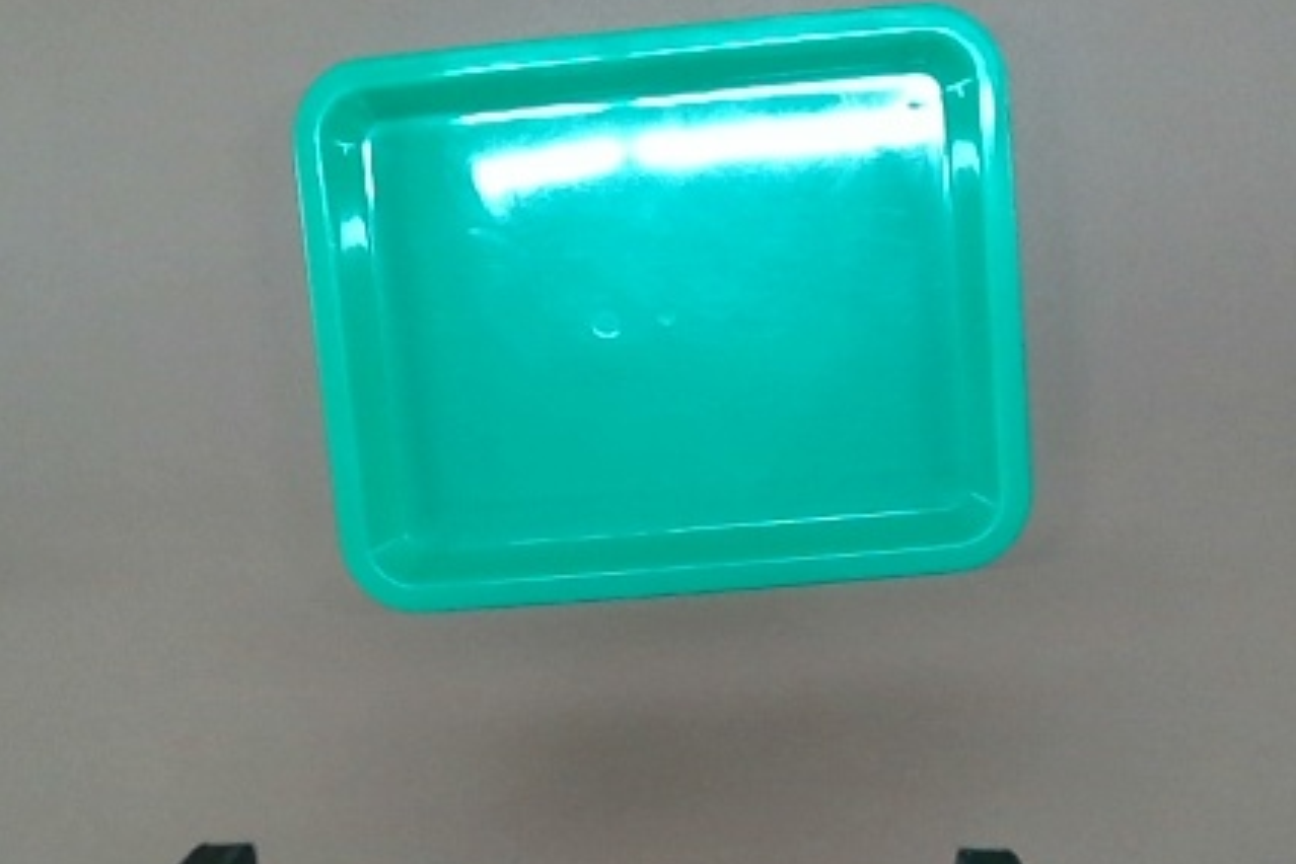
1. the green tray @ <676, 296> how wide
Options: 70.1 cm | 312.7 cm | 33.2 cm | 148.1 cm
33.2 cm
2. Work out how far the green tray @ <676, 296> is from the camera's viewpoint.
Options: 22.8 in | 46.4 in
22.8 in
